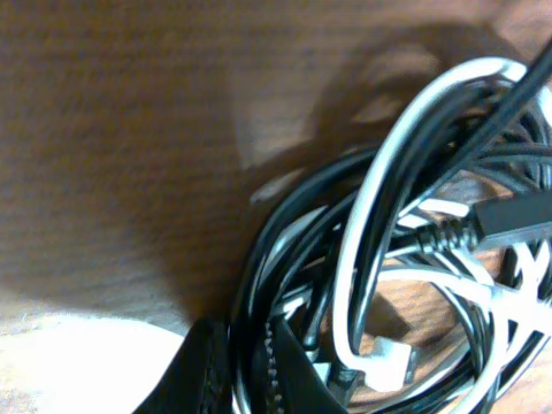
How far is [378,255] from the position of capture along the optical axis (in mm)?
76

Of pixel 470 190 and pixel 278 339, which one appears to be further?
pixel 470 190

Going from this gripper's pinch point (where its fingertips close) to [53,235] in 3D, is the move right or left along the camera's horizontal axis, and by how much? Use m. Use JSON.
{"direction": "left", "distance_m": 0.035}

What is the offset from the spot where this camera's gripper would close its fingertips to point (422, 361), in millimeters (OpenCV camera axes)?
(61, 20, 40)

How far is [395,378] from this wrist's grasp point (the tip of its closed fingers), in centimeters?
4.4

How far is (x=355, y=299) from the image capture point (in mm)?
79

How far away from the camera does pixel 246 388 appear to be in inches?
3.48

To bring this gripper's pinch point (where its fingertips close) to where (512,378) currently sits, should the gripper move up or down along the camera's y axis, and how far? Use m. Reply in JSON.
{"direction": "down", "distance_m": 0.022}

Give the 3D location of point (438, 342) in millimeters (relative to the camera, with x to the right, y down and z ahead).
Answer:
(56, 47, 135)

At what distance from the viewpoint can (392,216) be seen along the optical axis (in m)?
0.07

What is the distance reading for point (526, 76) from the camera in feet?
0.24

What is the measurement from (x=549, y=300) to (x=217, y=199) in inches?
4.02

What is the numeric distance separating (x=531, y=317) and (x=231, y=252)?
73mm

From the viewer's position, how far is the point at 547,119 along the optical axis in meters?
0.09

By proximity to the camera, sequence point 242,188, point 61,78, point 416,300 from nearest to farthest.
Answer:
point 61,78 < point 242,188 < point 416,300

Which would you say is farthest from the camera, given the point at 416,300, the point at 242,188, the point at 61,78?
the point at 416,300

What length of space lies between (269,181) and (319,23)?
0.107 feet

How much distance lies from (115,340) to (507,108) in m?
0.10

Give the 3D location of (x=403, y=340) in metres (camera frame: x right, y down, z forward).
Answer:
(0.042, 0.045, 0.129)

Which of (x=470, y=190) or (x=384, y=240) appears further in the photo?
(x=470, y=190)

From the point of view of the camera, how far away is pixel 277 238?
84mm

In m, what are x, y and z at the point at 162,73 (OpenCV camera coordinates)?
(-0.020, -0.024, 0.065)

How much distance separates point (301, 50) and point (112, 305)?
69 millimetres

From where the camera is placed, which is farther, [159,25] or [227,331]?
[227,331]

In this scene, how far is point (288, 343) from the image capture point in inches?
3.05

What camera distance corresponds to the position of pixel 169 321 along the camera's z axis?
9.2cm

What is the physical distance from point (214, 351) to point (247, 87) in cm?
5.5
